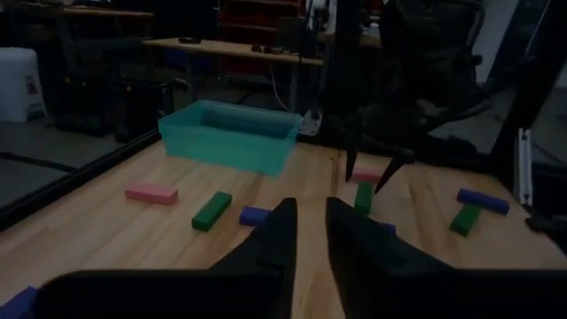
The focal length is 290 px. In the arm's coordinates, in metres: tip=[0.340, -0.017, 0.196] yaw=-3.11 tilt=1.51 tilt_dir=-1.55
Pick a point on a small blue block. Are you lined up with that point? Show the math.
Small blue block: at (252, 215)
Going straight down, the gripper lands: below the image
Gap right in the image: about -0.036 m
Gap up in the image: about 0.250 m
Image right, in the arm's axes = (cos(yaw), sin(yaw)) = (cos(-3.11), sin(-3.11)) = (-1.000, -0.032)
Image up, in the arm's axes = (-sin(yaw), cos(yaw)) = (0.032, -1.000)
Move = gap right * image right + gap up * image up = -0.036 * (-1.000, -0.032) + 0.250 * (0.032, -1.000) = (0.044, -0.249) m
Target = tip + move = (0.340, -0.017) + (0.044, -0.249) = (0.384, -0.266) m
Distance to move = sqrt(0.044^2 + (-0.249)^2) = 0.253 m
Lined up (within 0.02 m)? 0.253 >= 0.02, so no
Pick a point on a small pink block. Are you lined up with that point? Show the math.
Small pink block: at (152, 193)
Going straight down, the gripper lands: below the image
Gap right in the image: about -0.193 m
Gap up in the image: about 0.288 m
Image right, in the arm's axes = (cos(yaw), sin(yaw)) = (cos(-3.11), sin(-3.11)) = (-1.000, -0.032)
Image up, in the arm's axes = (-sin(yaw), cos(yaw)) = (0.032, -1.000)
Move = gap right * image right + gap up * image up = -0.193 * (-1.000, -0.032) + 0.288 * (0.032, -1.000) = (0.202, -0.282) m
Target = tip + move = (0.340, -0.017) + (0.202, -0.282) = (0.542, -0.299) m
Distance to move = sqrt(0.202^2 + (-0.282)^2) = 0.347 m
Lined up (within 0.02 m)? 0.347 >= 0.02, so no
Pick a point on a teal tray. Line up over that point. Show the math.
Teal tray: at (239, 136)
Going straight down, the gripper lands: below the image
Gap right in the image: about -0.080 m
Gap up in the image: about 0.406 m
Image right, in the arm's axes = (cos(yaw), sin(yaw)) = (cos(-3.11), sin(-3.11)) = (-1.000, -0.032)
Image up, in the arm's axes = (-sin(yaw), cos(yaw)) = (0.032, -1.000)
Move = gap right * image right + gap up * image up = -0.080 * (-1.000, -0.032) + 0.406 * (0.032, -1.000) = (0.093, -0.403) m
Target = tip + move = (0.340, -0.017) + (0.093, -0.403) = (0.433, -0.420) m
Distance to move = sqrt(0.093^2 + (-0.403)^2) = 0.414 m
Lined up already (within 0.02 m)? 0.414 >= 0.02, so no
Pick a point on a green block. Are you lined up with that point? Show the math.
Green block: at (204, 221)
Going straight down, the gripper lands: below the image
Gap right in the image: about -0.100 m
Gap up in the image: about 0.229 m
Image right, in the arm's axes = (cos(yaw), sin(yaw)) = (cos(-3.11), sin(-3.11)) = (-1.000, -0.032)
Image up, in the arm's axes = (-sin(yaw), cos(yaw)) = (0.032, -1.000)
Move = gap right * image right + gap up * image up = -0.100 * (-1.000, -0.032) + 0.229 * (0.032, -1.000) = (0.107, -0.226) m
Target = tip + move = (0.340, -0.017) + (0.107, -0.226) = (0.447, -0.243) m
Distance to move = sqrt(0.107^2 + (-0.226)^2) = 0.250 m
Lined up (within 0.02 m)? 0.250 >= 0.02, so no
